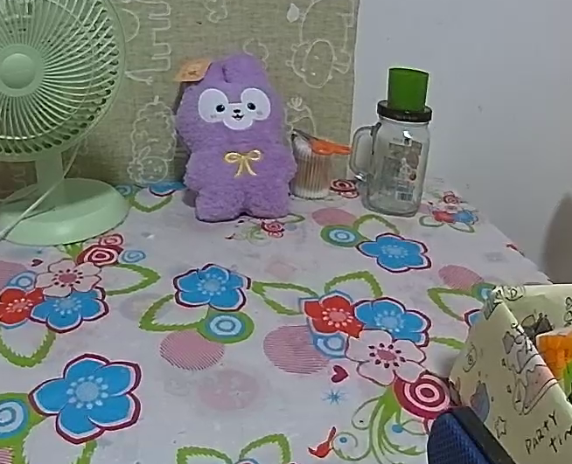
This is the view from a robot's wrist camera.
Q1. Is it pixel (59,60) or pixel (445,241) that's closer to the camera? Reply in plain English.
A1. Pixel (59,60) is nearer.

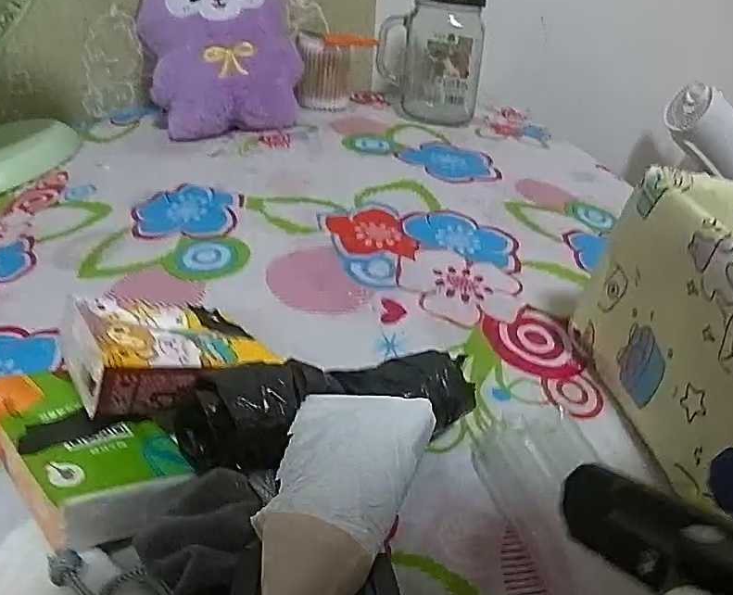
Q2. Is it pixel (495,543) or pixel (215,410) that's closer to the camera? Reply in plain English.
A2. Pixel (215,410) is nearer.

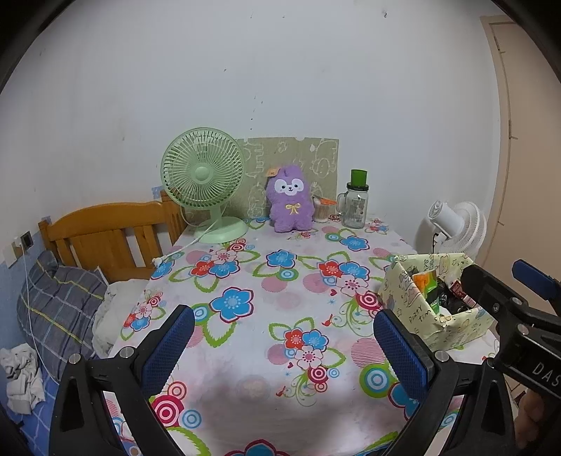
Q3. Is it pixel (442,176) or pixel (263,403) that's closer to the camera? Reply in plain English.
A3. Pixel (263,403) is nearer.

